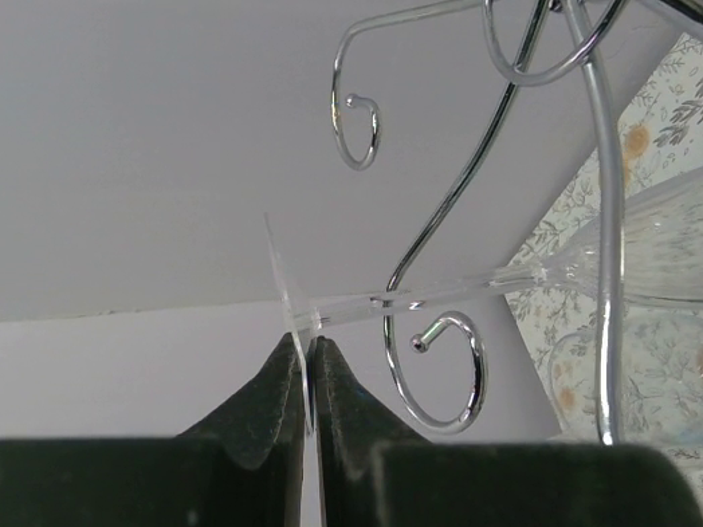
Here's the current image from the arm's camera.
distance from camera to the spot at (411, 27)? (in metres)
0.417 metres
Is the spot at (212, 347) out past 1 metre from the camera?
no
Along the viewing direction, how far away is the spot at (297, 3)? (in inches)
15.1 inches
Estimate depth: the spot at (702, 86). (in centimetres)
43.9 centimetres
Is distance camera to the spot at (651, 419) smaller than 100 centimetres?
yes
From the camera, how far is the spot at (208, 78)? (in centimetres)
41.3 centimetres
